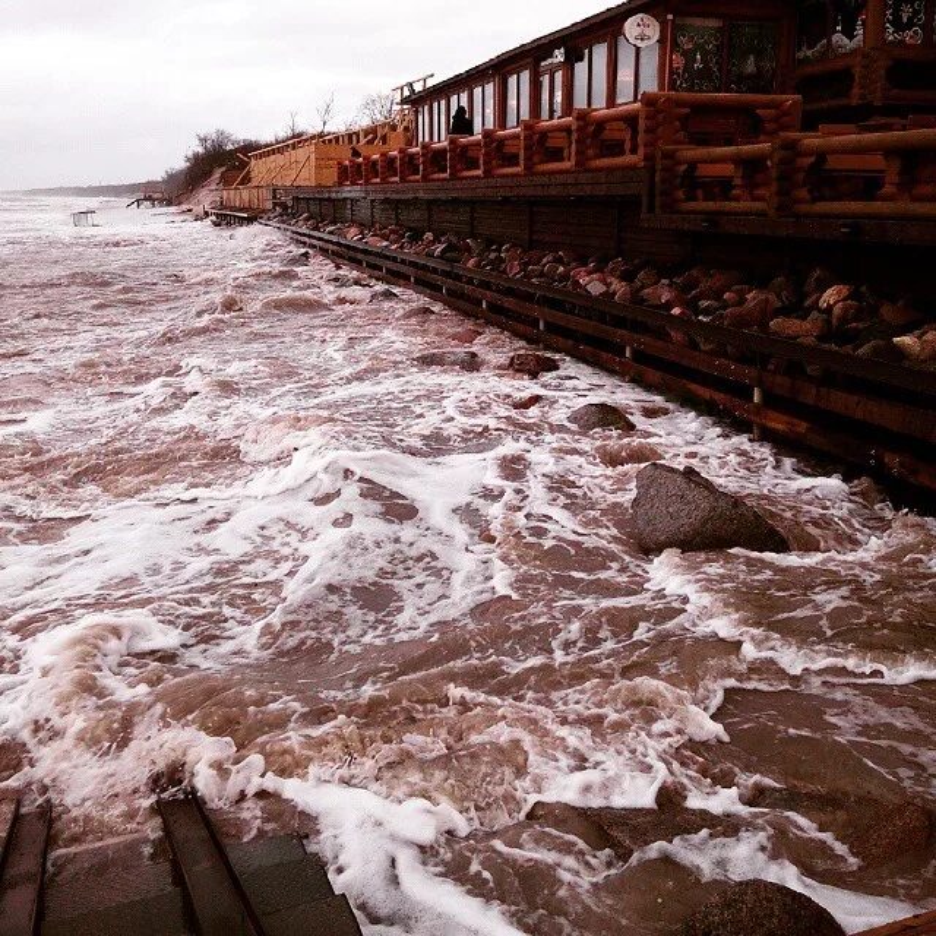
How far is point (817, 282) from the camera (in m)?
8.469
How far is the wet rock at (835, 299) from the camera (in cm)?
793.8
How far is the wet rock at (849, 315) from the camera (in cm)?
765.6
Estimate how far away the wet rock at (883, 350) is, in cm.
673.8
